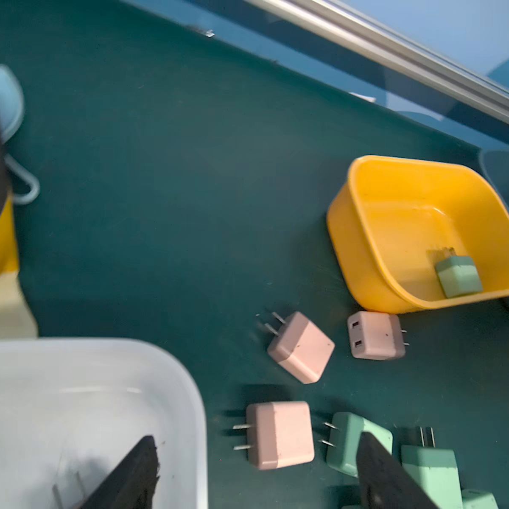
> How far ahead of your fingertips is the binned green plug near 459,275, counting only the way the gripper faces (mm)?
~229 mm
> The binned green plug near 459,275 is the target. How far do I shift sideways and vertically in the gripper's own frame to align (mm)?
233 mm to the right and 66 mm down
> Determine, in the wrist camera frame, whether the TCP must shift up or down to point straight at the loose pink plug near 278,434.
down
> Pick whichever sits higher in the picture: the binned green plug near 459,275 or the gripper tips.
the binned green plug near 459,275
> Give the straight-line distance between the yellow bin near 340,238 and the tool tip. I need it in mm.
~228 mm
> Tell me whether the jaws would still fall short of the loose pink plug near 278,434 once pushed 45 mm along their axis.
yes
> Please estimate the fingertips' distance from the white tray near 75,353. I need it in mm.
~115 mm
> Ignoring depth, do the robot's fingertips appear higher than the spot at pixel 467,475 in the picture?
yes
